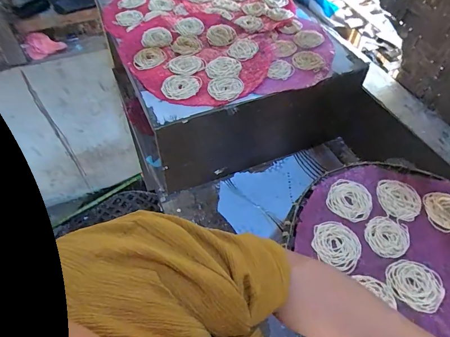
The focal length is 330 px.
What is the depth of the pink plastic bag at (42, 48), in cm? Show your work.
Endpoints: (22, 46), (67, 46)
Physical size: about 15.4 cm
Size in the image = 67 - 22 = 45 px
Depth = focal length * physical size / size in the image = 330 * 15.4 / 45 = 112.9 cm
